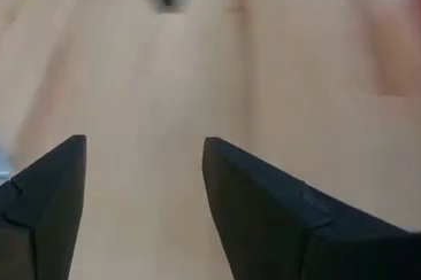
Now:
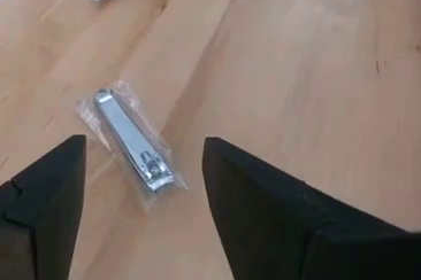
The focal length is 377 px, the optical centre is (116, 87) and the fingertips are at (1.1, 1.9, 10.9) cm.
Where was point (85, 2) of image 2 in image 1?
out of view
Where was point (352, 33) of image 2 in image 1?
[181, 10]
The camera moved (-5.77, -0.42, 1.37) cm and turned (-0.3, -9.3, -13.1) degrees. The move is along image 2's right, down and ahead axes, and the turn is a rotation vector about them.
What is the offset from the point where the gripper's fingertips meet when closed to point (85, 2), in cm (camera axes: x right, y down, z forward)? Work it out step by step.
Match in image 1: out of view, so can't triangulate
Estimated depth ≈ 31.7 cm
Right of the camera = (x - centre x) * depth / focal length = (85 - 116) * 31.7 / 377 = -2.6 cm
Down from the camera = (y - centre y) * depth / focal length = (2 - 87) * 31.7 / 377 = -7.1 cm
From the fingertips = (right, down, depth) - fingertips = (-2.6, -7.1, 31.7) - (1.1, 1.9, 10.9) = (-3.7, -9.0, 20.8) cm
If I closed now, would that point be between the fingertips? no
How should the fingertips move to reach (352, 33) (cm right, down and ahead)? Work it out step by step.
Match in image 1: (181, 10)
Lens distortion: small
With the camera's turn undone = (181, 10) rotated by (0.3, 9.3, 13.1) degrees = (263, 29)
Parallax in x = 263 - 352 = -89 px
Pixels from centre = 263 - 116 = 147 px
Depth = (focal length * move right - pixels from centre * move ahead) / parallax = (377 * (-5.77) - 147 * 1.37) / (-89) = (-2175.29 - 201.39) / (-89) = -2376.68 / (-89) = 26.7 cm
Right of the camera ≈ 16.9 cm
Down from the camera ≈ -3.8 cm
From the fingertips = (right, down, depth) - fingertips = (16.9, -3.8, 26.7) - (1.1, 1.9, 10.9) = (15.8, -5.7, 15.8) cm
If I closed now, would that point be between the fingertips? no
